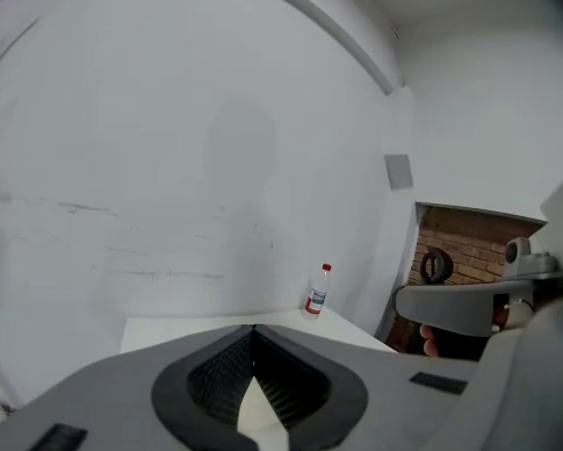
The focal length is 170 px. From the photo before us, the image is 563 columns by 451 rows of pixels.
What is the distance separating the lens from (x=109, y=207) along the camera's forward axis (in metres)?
0.31

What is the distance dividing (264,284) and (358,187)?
0.67 meters

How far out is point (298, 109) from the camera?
612mm

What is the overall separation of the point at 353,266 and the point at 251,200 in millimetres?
719

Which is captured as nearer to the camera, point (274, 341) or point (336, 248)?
point (274, 341)

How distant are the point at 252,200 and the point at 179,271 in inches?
12.30

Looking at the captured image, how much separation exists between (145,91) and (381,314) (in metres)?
1.55

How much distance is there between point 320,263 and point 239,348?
73.7 cm

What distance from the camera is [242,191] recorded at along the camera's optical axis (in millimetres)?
524

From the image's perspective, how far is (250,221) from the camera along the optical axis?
55.5cm

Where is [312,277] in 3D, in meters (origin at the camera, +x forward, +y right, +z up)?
(0.766, 0.143, -0.229)

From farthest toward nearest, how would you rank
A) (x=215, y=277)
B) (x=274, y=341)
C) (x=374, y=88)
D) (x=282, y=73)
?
(x=374, y=88), (x=282, y=73), (x=215, y=277), (x=274, y=341)

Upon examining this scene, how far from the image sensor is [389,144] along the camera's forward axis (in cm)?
100.8

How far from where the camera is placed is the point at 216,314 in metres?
0.52

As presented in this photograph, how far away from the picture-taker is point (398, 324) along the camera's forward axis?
103.6cm

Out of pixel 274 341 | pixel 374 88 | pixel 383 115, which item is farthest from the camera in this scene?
pixel 383 115

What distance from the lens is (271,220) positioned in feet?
1.97

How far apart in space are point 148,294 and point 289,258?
50.1 centimetres

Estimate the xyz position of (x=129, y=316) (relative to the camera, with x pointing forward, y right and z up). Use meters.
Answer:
(0.350, -0.429, -0.264)

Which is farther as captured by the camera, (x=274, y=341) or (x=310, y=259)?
(x=310, y=259)

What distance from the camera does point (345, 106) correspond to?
0.77 metres

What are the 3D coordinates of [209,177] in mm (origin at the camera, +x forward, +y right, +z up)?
(460, -201, 140)

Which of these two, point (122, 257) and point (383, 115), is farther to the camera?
point (383, 115)
